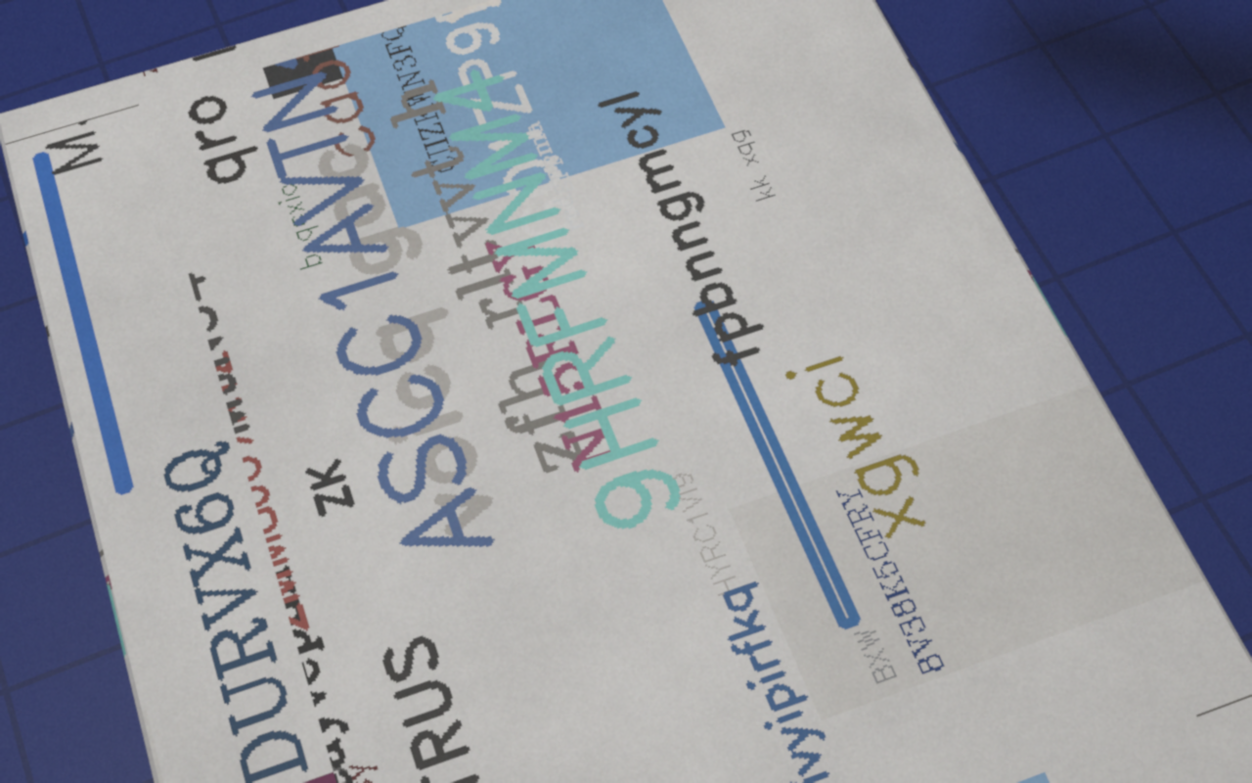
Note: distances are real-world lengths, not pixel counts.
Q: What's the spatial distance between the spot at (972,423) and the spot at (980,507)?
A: 15 millimetres
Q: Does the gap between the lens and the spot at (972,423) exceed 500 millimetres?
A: Nope
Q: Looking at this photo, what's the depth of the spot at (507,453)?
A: 299 millimetres
